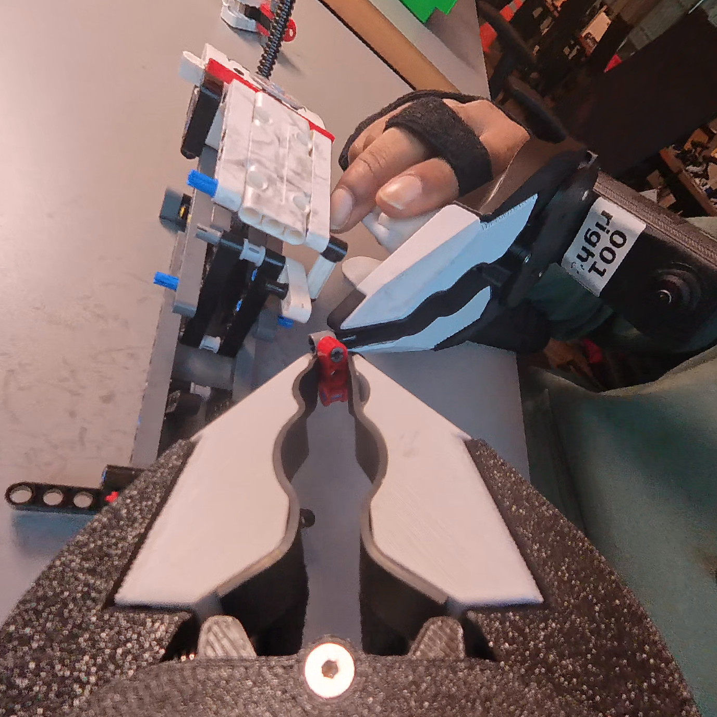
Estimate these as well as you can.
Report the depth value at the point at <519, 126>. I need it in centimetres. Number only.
20.8
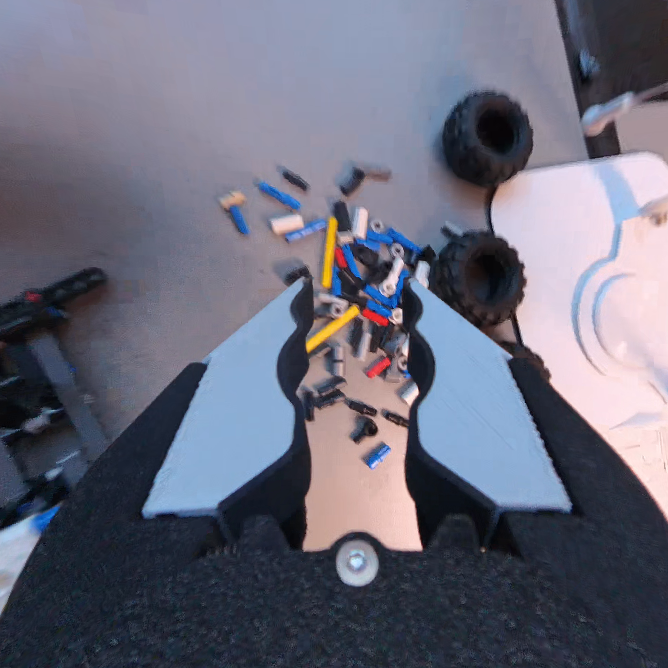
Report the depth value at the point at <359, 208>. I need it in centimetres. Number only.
21.2
